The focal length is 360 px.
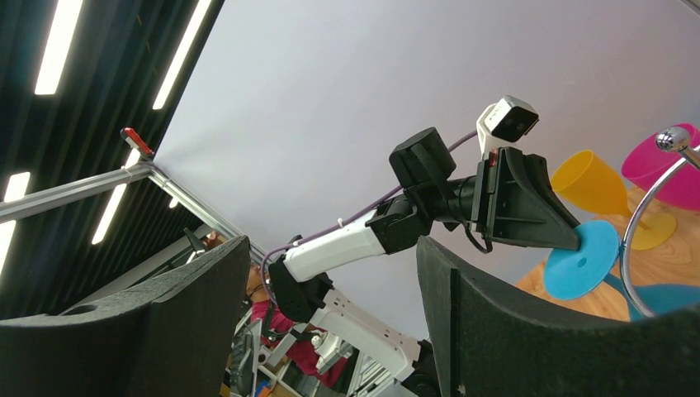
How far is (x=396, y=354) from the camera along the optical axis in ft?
1.988

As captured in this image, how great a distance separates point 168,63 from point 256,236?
2.202m

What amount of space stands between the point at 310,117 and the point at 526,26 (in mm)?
494

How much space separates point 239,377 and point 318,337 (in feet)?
2.939

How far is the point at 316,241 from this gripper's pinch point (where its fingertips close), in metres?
0.432

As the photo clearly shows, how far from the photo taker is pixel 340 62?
2.637ft

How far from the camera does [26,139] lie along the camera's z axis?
202.0cm

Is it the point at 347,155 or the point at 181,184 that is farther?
the point at 181,184

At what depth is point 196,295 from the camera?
9.5cm

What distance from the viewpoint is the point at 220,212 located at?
1012mm

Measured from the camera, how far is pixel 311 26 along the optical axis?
795mm

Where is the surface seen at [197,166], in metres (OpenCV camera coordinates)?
(-0.414, -0.083, 0.984)

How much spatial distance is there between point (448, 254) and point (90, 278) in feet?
15.455

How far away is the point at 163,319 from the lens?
78 millimetres

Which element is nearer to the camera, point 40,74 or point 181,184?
point 181,184

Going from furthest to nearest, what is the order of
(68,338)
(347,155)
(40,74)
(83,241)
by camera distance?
1. (83,241)
2. (40,74)
3. (347,155)
4. (68,338)

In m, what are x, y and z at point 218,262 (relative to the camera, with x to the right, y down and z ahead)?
(-0.040, 0.021, 0.111)

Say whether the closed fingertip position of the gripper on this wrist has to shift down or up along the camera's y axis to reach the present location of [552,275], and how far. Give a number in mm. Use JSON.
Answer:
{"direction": "down", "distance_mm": 50}

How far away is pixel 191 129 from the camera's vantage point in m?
0.954

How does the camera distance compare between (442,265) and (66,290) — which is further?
(66,290)

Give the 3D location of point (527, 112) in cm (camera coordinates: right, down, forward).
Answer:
(19.7, -9.2, 38.5)

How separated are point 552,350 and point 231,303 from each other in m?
0.102

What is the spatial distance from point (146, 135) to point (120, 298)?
3.305 m

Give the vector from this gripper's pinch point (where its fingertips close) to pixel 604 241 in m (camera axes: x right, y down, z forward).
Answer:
(0.211, 0.016, 0.130)

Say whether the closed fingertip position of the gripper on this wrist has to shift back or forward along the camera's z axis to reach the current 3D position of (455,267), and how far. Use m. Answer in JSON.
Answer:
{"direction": "back", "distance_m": 0.046}

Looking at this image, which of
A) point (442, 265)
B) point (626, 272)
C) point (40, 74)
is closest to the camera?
point (442, 265)

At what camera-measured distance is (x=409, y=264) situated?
91.8 cm
